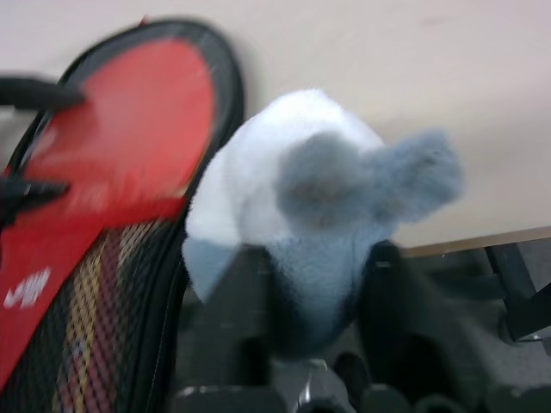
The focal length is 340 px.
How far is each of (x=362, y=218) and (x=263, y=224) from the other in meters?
0.023

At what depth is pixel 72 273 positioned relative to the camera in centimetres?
16.0

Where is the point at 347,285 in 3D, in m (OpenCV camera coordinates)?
(0.017, 0.017, 0.074)

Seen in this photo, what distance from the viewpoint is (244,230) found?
0.084 m

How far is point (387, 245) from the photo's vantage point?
7.5 centimetres

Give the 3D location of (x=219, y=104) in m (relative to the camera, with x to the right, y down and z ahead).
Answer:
(-0.027, -0.054, 0.180)

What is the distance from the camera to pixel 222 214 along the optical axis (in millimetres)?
90

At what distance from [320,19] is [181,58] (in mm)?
92

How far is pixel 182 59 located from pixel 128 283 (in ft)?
0.461

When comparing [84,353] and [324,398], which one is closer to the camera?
[324,398]

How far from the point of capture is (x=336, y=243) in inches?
2.91

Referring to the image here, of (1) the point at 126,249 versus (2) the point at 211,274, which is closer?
(2) the point at 211,274

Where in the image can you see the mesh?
[77, 317]

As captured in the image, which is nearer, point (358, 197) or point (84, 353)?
point (358, 197)

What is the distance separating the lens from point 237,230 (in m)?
0.086

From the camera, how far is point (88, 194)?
0.617 ft

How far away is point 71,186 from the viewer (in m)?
0.198

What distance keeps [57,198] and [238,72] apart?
0.127m
